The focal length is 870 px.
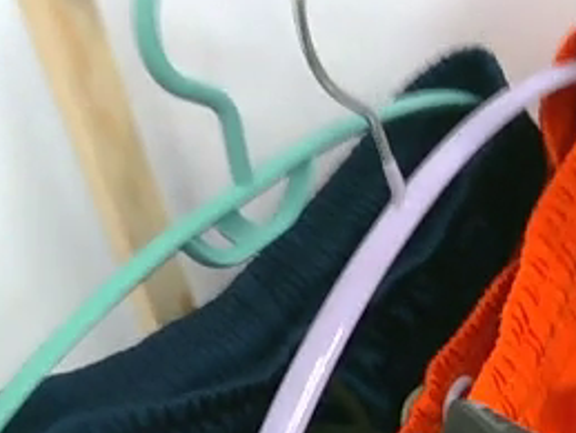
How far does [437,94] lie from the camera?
13.38 inches

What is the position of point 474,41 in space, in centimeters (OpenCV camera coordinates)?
(9.1, -8.5, 45.2)

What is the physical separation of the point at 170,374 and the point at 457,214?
128 mm

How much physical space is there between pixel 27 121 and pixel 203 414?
0.21 m

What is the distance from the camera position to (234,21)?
0.42 meters

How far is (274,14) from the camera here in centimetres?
42.8

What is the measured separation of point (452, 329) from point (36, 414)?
0.535 ft

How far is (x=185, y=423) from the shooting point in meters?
0.28

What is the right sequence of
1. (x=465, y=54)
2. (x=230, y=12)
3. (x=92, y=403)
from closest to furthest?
(x=92, y=403), (x=465, y=54), (x=230, y=12)

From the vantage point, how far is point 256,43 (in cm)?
43.2

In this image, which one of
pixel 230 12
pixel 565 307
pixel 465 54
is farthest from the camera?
pixel 230 12

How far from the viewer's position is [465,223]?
1.137 feet

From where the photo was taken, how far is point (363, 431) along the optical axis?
301 millimetres

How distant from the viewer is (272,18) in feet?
1.41

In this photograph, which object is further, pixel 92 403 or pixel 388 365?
pixel 388 365

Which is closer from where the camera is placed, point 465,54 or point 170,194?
point 465,54

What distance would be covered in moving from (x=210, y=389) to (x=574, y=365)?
0.443ft

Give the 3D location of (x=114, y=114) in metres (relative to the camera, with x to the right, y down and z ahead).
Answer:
(-0.065, -0.038, 0.326)

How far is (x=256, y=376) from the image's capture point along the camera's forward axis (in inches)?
11.51

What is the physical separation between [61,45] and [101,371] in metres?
0.11

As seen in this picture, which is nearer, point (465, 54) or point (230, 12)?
point (465, 54)

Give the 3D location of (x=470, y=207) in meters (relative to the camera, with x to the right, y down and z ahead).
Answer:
(0.070, -0.002, 0.348)

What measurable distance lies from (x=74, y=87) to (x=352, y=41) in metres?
0.17
